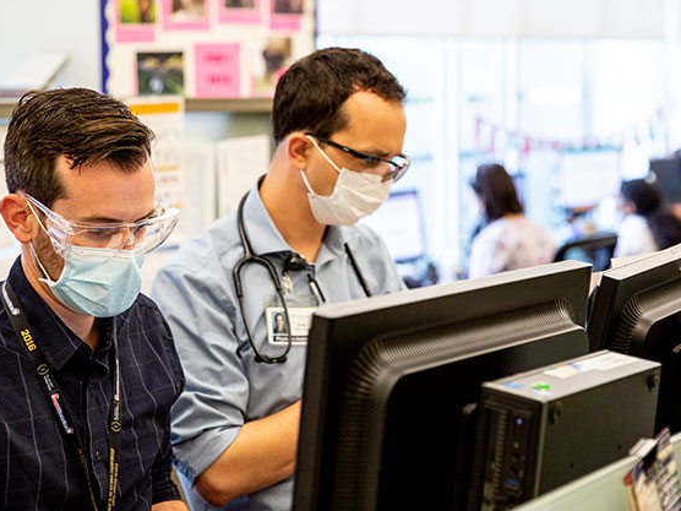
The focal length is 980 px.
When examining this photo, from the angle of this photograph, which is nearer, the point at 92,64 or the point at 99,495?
the point at 99,495

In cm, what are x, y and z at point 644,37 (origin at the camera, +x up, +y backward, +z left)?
(129, -585, -181)

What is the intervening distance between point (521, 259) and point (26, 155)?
322 cm

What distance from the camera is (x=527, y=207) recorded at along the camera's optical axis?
217 inches

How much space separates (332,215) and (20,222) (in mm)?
605

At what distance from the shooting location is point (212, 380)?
5.30 feet

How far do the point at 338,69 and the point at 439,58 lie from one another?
336 cm

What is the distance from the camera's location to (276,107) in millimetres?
1902

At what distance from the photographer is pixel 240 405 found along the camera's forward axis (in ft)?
5.31

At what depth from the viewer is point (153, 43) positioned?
332 cm

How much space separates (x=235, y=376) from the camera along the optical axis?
163 cm

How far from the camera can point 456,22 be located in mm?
4946

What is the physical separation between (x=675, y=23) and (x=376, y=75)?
516 cm

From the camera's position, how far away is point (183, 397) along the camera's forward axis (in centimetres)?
162

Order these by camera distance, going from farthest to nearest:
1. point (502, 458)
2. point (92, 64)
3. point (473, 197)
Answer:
1. point (473, 197)
2. point (92, 64)
3. point (502, 458)

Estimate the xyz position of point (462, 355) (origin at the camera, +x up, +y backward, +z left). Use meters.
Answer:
(-0.10, -1.01, -0.12)

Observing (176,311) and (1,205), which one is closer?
(1,205)

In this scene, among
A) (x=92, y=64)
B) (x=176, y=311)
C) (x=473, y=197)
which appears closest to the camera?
(x=176, y=311)

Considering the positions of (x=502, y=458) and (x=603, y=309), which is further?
(x=603, y=309)

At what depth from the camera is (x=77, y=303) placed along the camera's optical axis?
141cm

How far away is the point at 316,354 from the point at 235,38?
2.80 m

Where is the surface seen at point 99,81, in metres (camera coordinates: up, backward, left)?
(0.57, -3.24, 0.79)

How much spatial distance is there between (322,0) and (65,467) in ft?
11.6
